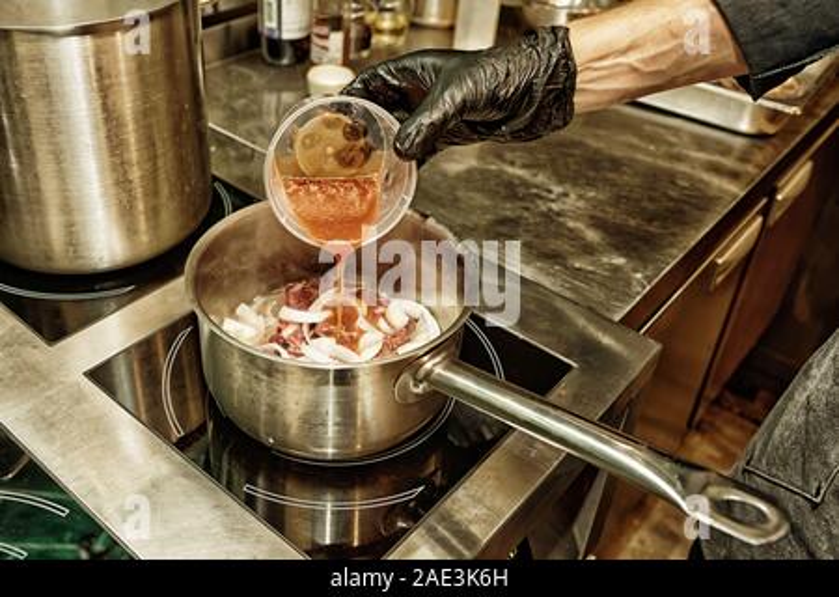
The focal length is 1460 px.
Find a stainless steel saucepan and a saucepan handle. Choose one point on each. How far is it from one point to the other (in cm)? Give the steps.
Stainless steel saucepan: pixel (405, 377), depth ≈ 86.6 cm
Saucepan handle: pixel (606, 448), depth ≈ 81.7 cm
Offset across the image ≈ 11.9 cm
Depth offset = 86.6 - 81.7 = 4.9 cm
Straight-line distance = sqrt(offset across the image^2 + depth offset^2) = sqrt(11.9^2 + 4.9^2) = 12.9 cm
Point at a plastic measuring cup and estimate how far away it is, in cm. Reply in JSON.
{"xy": [338, 172], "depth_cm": 96.1}
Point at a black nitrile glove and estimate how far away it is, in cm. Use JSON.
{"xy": [476, 92], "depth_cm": 94.5}
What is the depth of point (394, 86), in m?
0.998
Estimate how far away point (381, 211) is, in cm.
97.7
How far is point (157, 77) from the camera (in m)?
0.953
